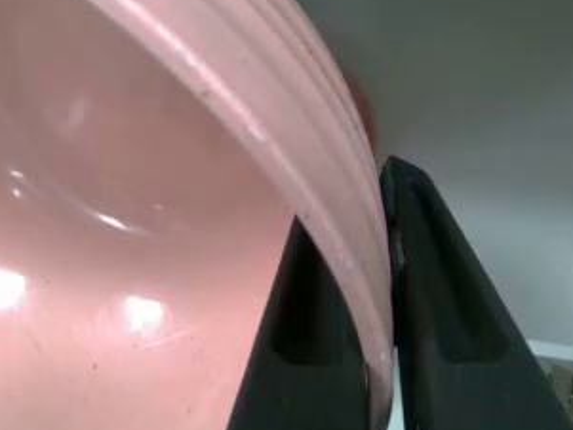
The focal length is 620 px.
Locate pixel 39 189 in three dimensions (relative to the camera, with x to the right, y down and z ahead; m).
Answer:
(-0.062, -0.006, 0.160)

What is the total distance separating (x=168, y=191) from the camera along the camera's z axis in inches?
6.02

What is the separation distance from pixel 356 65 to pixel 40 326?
24.6 centimetres

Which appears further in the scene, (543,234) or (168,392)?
(543,234)

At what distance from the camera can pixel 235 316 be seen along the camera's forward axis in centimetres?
14.9

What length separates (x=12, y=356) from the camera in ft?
0.529

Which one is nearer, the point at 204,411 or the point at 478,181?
the point at 204,411

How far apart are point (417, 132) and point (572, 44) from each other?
0.329 feet

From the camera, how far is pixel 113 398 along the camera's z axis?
157mm

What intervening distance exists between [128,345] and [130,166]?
0.045 m

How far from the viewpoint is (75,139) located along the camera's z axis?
152mm

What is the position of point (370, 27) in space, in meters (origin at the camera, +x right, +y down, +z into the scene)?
(0.050, -0.112, 0.366)

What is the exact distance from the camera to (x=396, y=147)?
1.051 feet

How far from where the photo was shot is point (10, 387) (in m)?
0.159

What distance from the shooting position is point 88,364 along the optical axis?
16.0 cm

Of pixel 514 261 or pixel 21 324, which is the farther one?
pixel 514 261

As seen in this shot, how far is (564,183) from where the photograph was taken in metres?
0.291

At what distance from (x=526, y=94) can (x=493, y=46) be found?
3.8cm

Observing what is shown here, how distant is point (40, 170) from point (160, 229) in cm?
3.3

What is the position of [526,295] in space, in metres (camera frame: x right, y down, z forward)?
(0.108, 0.037, 0.273)
